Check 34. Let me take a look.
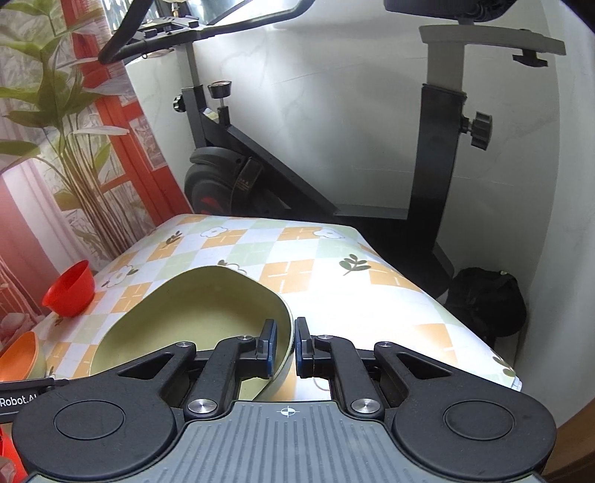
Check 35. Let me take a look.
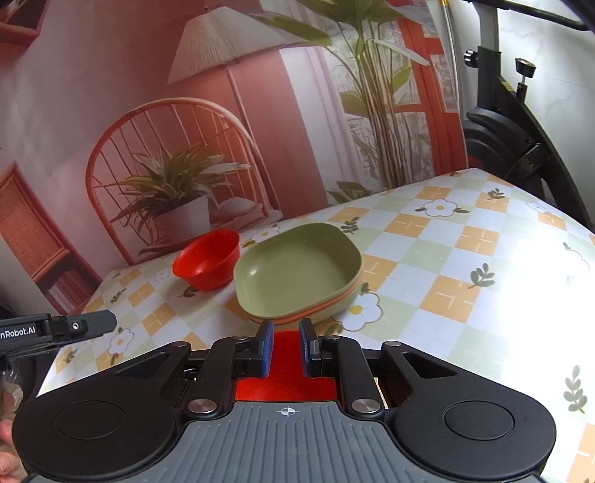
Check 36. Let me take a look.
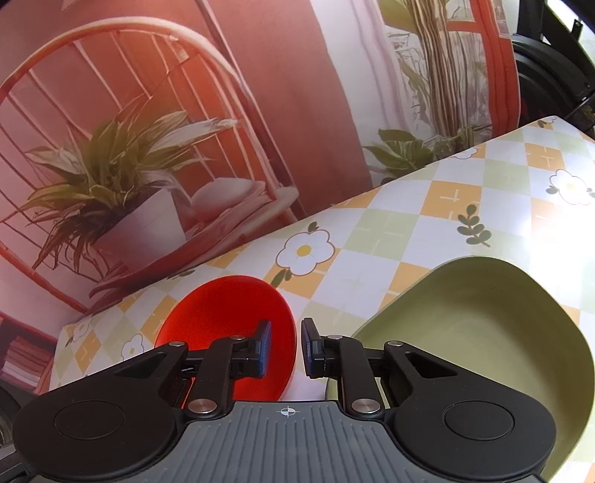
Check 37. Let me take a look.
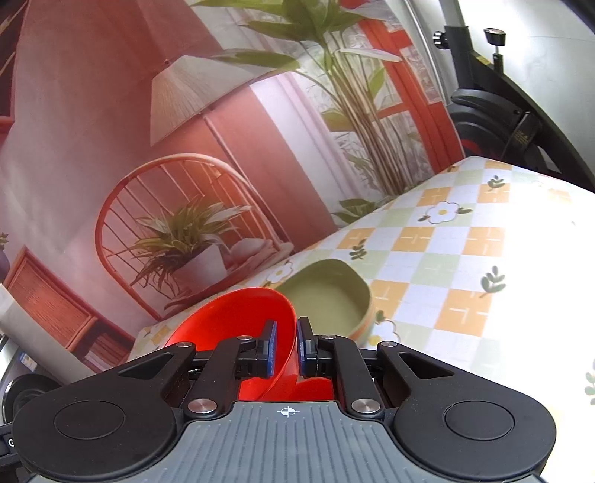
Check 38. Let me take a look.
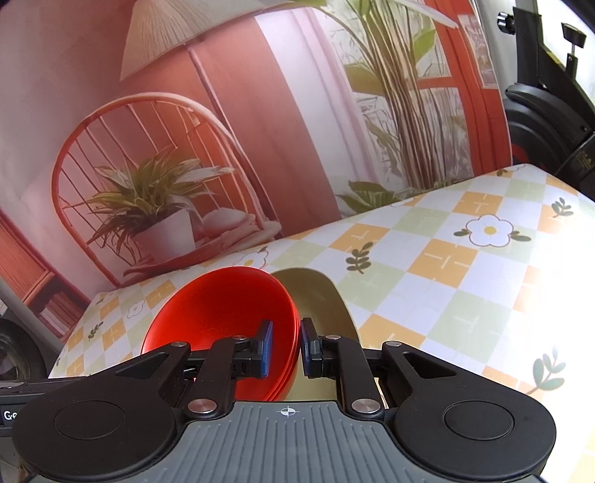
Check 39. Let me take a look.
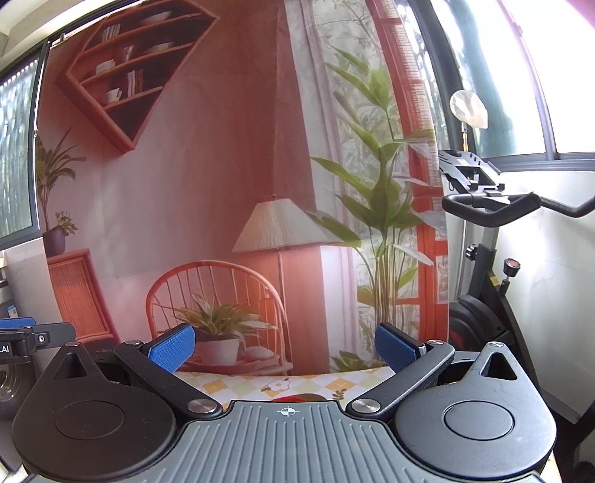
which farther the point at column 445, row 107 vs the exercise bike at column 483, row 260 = The point at column 445, row 107.
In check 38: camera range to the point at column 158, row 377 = 7 centimeters.
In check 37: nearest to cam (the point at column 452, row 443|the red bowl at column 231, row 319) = The point at column 452, row 443.
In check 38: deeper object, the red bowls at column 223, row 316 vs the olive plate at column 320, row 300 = The olive plate.
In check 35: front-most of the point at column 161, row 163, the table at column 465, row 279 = The table at column 465, row 279.
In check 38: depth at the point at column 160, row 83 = 34 centimeters.
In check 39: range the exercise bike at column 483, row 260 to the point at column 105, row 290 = 116 centimeters.
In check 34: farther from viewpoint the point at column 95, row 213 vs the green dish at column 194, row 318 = The point at column 95, row 213.
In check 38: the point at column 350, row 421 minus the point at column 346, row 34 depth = -27 centimeters.
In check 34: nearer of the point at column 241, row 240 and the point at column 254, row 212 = The point at column 241, row 240.
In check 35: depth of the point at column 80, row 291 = 67 centimeters.
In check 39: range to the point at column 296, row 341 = 80 centimeters.
